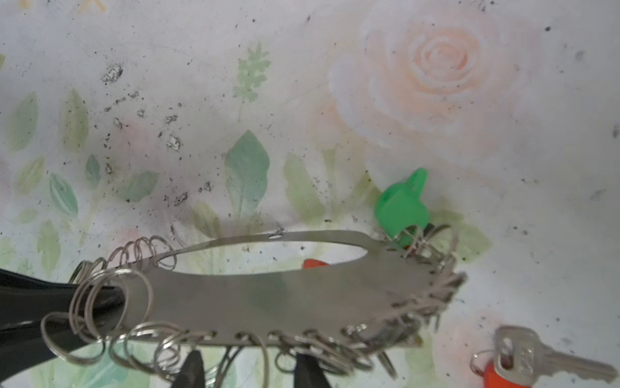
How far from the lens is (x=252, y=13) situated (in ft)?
0.70

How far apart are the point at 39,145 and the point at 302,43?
21.3cm

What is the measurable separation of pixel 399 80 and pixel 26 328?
210 mm

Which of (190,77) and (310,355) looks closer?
(310,355)

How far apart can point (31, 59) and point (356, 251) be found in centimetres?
27.8

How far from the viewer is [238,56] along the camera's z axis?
0.21 metres

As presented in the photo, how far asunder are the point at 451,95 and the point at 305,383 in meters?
0.17

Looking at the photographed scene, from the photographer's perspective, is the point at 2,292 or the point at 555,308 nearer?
the point at 2,292

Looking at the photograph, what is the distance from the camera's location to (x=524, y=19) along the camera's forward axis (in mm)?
200

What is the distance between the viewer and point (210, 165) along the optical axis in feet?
0.72

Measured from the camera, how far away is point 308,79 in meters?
0.21

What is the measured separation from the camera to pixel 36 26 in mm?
227

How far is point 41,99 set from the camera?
0.750ft

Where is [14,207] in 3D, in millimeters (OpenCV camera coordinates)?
(-237, 11, 235)

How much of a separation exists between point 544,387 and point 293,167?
17.0cm

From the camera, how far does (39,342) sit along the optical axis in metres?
0.10

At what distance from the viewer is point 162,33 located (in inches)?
8.58

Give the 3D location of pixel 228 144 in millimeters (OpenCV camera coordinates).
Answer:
(-55, -30, 217)

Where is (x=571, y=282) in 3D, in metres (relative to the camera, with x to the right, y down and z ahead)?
(0.130, 0.041, 0.204)

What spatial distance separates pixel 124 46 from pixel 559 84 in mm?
265

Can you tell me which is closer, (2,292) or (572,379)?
(2,292)
